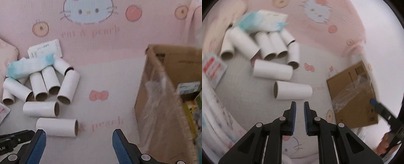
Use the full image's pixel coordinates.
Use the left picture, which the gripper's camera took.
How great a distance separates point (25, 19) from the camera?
1.340ft

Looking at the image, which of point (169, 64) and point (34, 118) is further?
point (34, 118)

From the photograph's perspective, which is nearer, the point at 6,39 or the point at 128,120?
the point at 128,120

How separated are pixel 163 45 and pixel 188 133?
165mm

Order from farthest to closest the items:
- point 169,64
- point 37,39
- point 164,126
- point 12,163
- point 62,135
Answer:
point 37,39, point 62,135, point 169,64, point 164,126, point 12,163

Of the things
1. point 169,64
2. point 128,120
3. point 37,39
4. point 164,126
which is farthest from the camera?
point 37,39

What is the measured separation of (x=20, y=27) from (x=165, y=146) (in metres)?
0.581

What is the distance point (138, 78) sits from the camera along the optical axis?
41.9 centimetres

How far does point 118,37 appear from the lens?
19.67 inches

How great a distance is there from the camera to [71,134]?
0.924ft

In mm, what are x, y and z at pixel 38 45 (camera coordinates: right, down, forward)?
(-238, -150, 458)

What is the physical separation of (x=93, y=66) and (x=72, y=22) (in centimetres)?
18.5

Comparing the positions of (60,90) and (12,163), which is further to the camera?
(60,90)

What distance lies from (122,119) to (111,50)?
0.287 metres

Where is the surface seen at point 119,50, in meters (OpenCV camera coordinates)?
(0.074, -0.126, 0.513)

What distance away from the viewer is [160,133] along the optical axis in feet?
0.589

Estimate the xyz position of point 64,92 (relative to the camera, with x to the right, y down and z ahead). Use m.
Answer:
(-0.098, 0.027, 0.345)

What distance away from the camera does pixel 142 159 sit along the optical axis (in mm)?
70

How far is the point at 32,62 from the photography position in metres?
0.380

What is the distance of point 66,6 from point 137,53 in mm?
323

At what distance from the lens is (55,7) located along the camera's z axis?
40.6cm

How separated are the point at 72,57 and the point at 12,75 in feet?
0.766

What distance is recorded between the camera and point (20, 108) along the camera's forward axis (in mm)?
357
